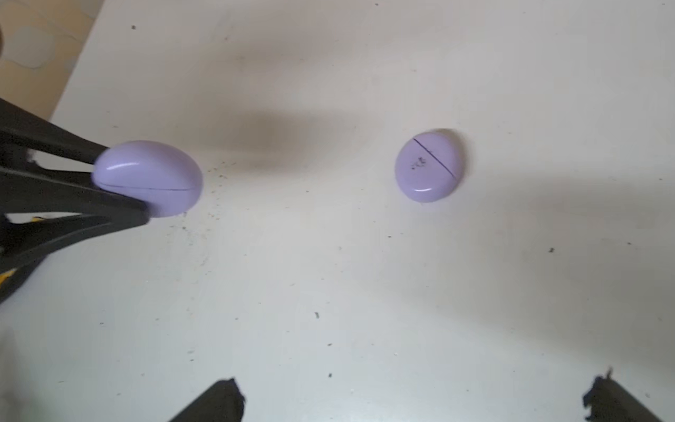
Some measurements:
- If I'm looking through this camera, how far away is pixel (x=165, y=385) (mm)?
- The estimated depth of pixel (x=165, y=385) from the camera is 349 mm.
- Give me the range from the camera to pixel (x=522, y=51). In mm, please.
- From where the picture was taken, pixel (x=522, y=51) is about 244 mm away.
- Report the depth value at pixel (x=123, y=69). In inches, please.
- In camera coordinates, pixel (x=123, y=69) has a depth of 21.7 in.
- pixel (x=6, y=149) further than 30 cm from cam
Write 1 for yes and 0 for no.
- 0
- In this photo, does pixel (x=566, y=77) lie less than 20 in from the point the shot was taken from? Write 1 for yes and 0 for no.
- 1
